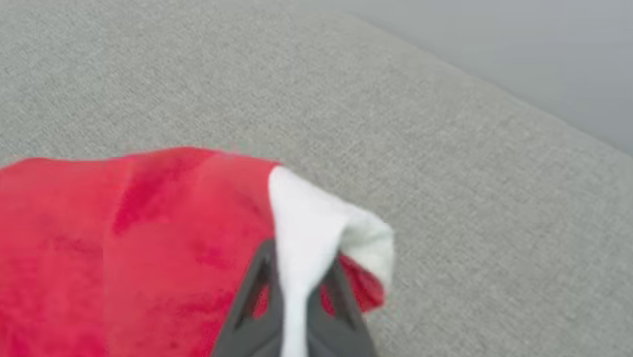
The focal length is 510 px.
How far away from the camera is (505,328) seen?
7.60 inches

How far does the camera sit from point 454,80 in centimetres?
31.1

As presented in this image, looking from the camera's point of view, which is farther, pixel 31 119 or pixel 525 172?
pixel 31 119

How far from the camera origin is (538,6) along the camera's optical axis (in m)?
0.523

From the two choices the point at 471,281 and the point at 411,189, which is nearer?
the point at 471,281

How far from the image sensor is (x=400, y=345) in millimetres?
188

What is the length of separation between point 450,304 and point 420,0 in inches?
20.06

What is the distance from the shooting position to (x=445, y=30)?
62.5 cm

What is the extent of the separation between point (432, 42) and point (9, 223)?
0.580 meters

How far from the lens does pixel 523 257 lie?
216 mm

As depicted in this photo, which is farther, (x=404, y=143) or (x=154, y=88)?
(x=154, y=88)

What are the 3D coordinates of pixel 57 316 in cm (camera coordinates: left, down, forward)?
(7.2, 3.8, 13.4)

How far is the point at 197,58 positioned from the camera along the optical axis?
1.033ft

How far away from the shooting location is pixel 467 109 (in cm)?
28.9

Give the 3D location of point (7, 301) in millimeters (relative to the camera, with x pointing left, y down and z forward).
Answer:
(89, 35, 137)

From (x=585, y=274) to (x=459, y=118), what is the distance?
4.27 inches

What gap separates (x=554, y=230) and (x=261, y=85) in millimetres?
174

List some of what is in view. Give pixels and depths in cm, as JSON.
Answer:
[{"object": "garment", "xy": [54, 346], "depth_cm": 13.0}]
